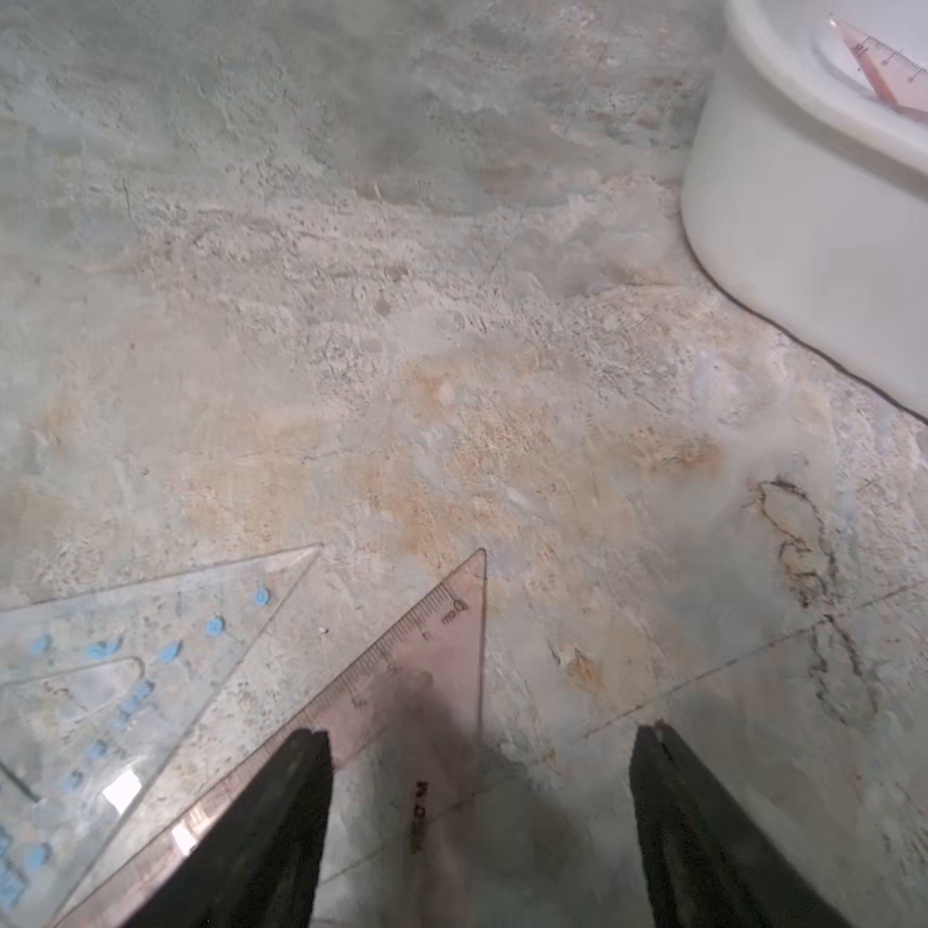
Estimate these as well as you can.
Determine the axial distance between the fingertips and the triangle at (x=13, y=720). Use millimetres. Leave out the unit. 17
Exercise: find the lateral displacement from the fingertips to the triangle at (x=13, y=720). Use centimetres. left by 10.4
